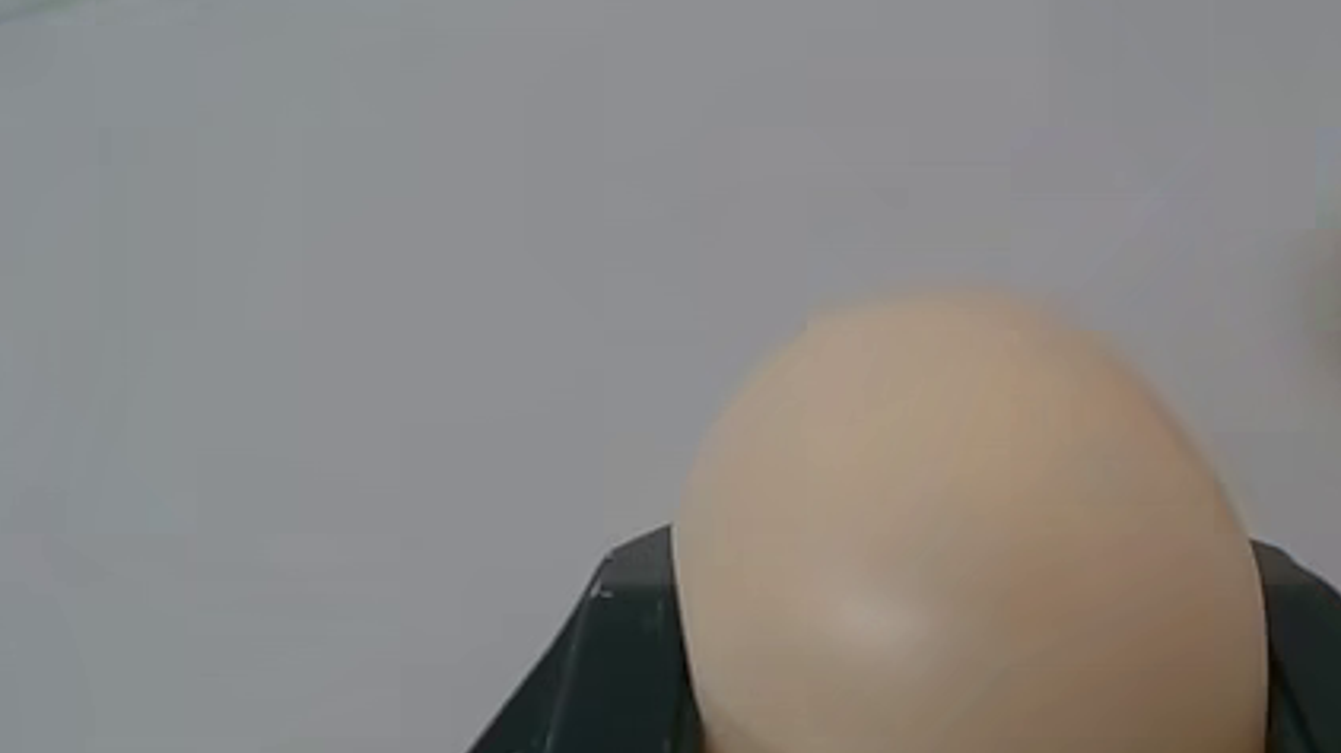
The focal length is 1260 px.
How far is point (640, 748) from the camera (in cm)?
6.7
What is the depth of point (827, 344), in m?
0.08
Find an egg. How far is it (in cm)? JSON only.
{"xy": [973, 611], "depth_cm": 6.6}
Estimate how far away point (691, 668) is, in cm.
7.4
